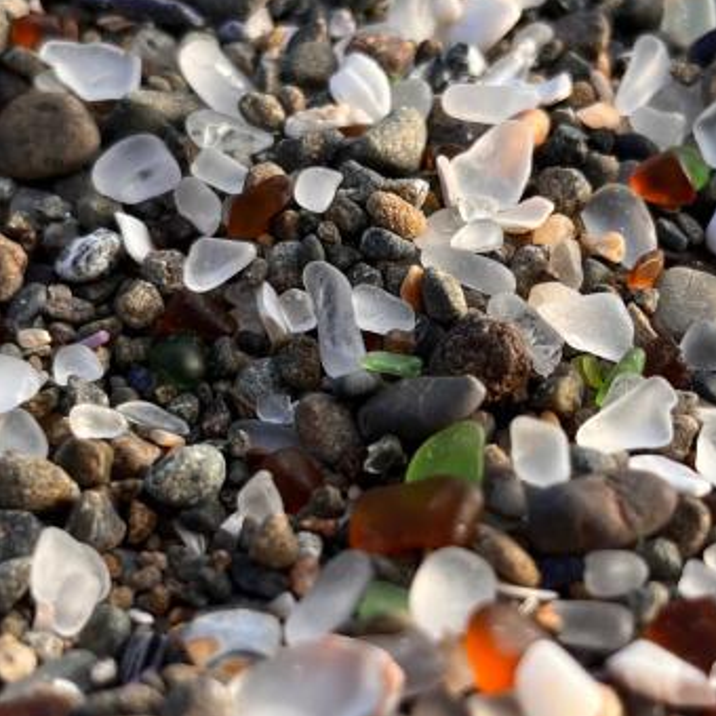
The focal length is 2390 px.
- the orange glass fragment at x=415, y=516 distance from viewpoint (m): 0.196
- the orange glass fragment at x=415, y=516 longest dimension (m): 0.011
